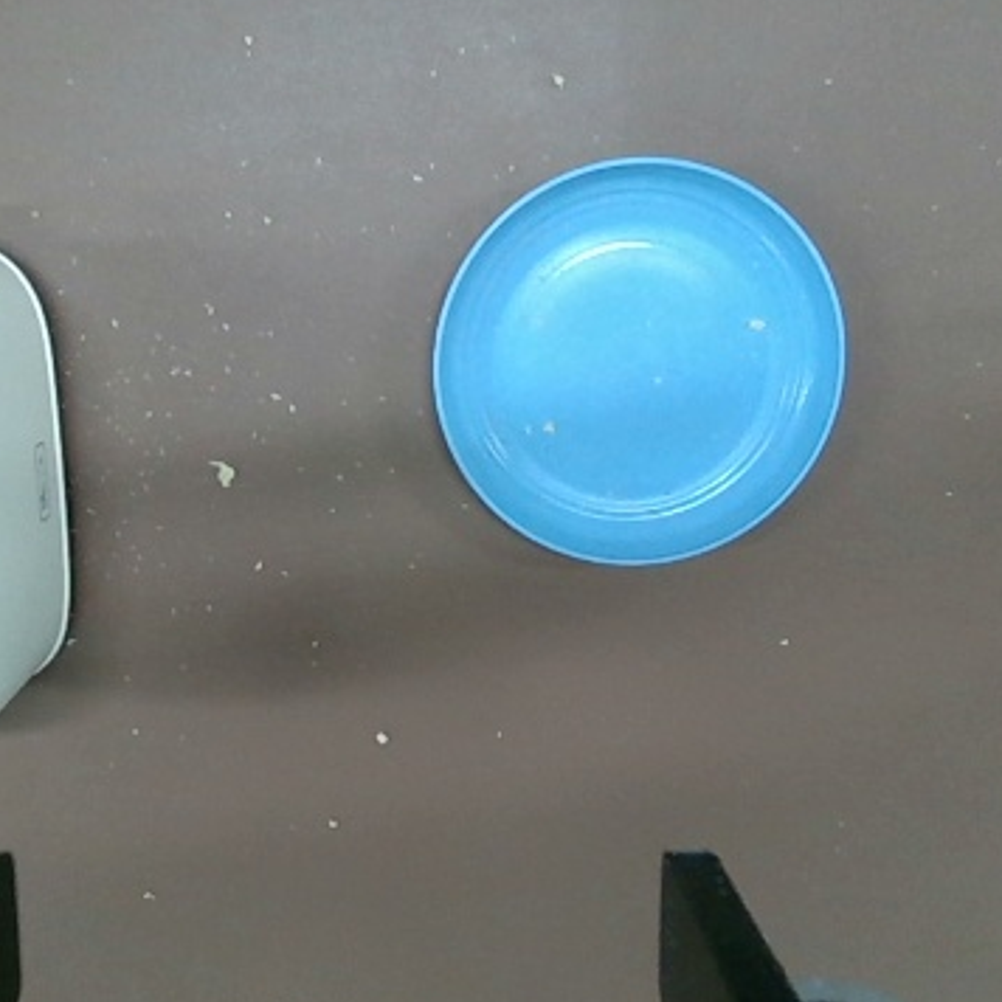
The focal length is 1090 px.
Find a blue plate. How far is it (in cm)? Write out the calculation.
Location: (643, 336)
Edges: (434, 361), (842, 361)
Size in pixels = 842 − 434 = 408 px
Actual size ≈ 19.8 cm
Distance from the camera = focal length × actual size ÷ size in pixels = 1090 × 19.8 ÷ 408 = 52.9 cm
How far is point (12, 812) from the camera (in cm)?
60.3
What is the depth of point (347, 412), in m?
0.556
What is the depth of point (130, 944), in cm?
62.2
